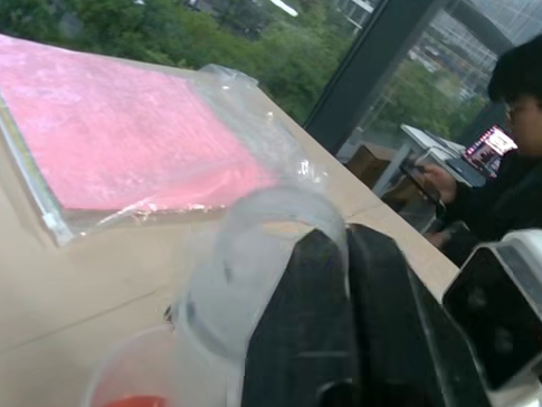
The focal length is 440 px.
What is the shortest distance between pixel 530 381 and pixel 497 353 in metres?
0.013

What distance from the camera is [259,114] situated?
0.672 m

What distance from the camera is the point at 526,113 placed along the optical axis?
0.840 meters

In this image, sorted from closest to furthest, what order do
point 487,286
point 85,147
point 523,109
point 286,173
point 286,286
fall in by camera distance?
point 286,286 < point 487,286 < point 85,147 < point 286,173 < point 523,109

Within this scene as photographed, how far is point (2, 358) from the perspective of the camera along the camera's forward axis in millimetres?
251

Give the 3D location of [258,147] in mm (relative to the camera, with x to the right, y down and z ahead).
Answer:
(-16, -75, 592)

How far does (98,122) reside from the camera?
0.448 meters

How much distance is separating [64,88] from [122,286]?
9.60 inches

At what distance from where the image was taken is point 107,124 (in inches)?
17.80

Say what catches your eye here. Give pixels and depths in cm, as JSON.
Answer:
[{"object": "plastic bag", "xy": [120, 130], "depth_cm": 45.4}]

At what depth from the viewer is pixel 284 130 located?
2.151ft

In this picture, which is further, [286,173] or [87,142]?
[286,173]

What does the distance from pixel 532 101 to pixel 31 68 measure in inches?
33.12

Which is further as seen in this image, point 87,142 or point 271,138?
point 271,138

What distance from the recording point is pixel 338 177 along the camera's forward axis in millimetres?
779

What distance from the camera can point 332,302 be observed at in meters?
0.066

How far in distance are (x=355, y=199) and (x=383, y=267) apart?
0.685 metres

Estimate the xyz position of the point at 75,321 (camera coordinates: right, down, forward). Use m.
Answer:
(-0.128, 0.078, 0.291)
